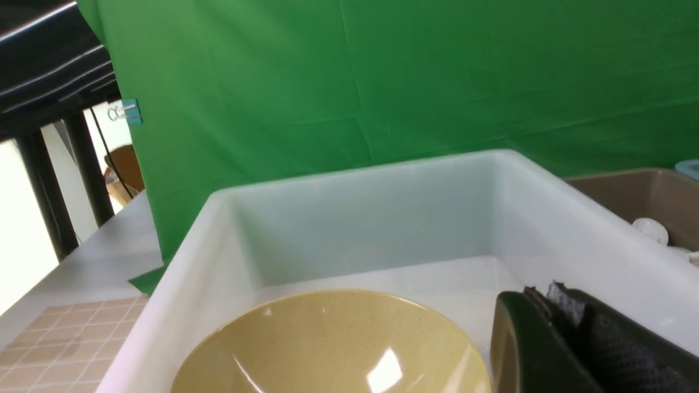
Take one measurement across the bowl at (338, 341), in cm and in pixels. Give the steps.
True span ≈ 21.4 cm
Edges: (202, 341), (471, 341)
Apparent span = 471 − 202 = 269 px
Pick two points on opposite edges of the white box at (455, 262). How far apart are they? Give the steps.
True span ≈ 40.0 cm
Edges: (159, 284), (661, 247)
Apparent span = √((661 − 159)² + (284 − 247)²) = 503 px
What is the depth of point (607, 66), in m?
0.646
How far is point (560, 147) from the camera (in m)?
0.681
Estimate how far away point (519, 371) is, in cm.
7.7
